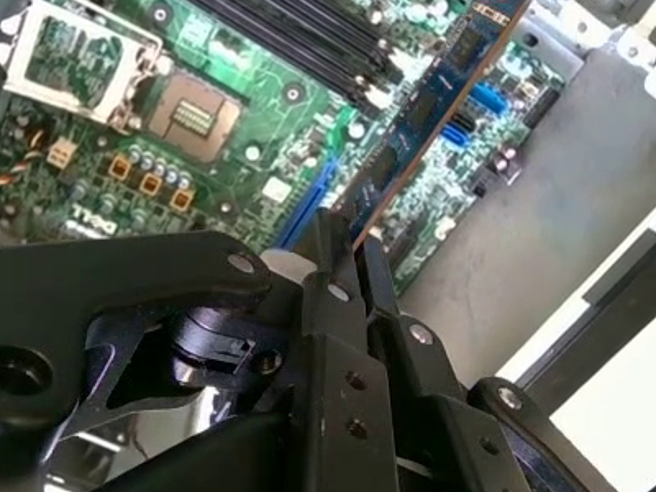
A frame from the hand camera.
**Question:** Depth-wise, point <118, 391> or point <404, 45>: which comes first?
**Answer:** point <118, 391>

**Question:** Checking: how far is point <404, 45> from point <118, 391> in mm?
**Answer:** 269mm

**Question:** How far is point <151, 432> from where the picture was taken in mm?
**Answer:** 320mm

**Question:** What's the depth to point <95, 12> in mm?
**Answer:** 310mm

